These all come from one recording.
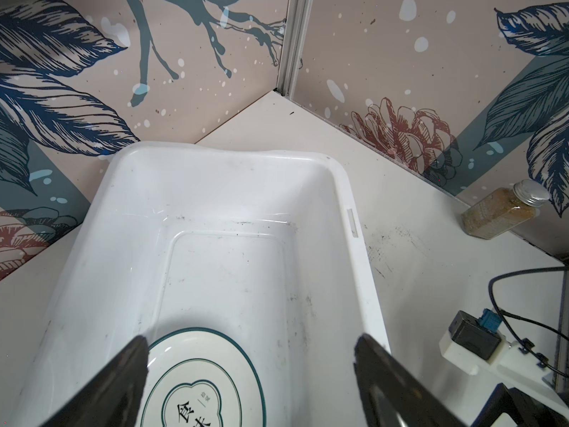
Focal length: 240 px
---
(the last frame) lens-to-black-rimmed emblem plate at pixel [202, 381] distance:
31 cm
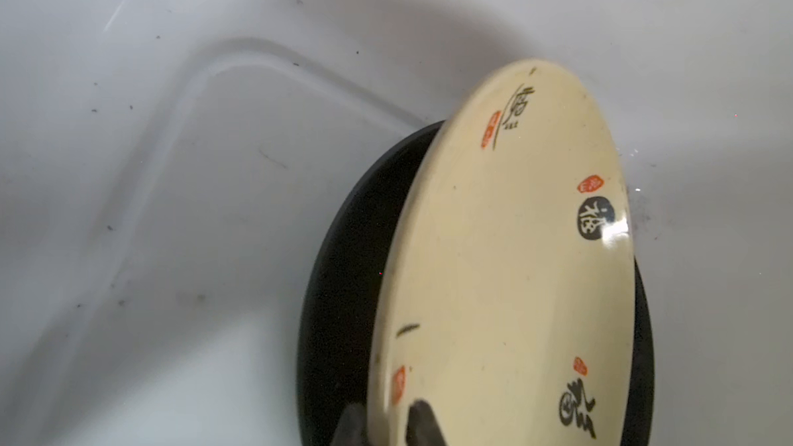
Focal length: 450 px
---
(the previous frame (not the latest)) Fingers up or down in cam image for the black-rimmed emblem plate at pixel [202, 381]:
Down
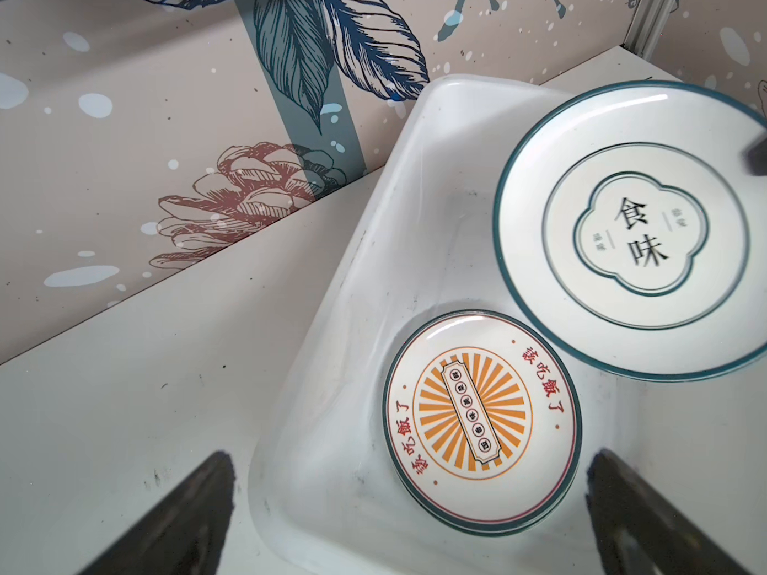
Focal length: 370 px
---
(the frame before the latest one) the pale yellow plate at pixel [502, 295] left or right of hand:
Right
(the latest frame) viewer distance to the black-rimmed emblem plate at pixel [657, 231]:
24 cm
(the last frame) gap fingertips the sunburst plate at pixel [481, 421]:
28 cm
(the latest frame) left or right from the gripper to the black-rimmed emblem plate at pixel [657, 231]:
Right
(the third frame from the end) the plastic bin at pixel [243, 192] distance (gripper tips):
31 cm
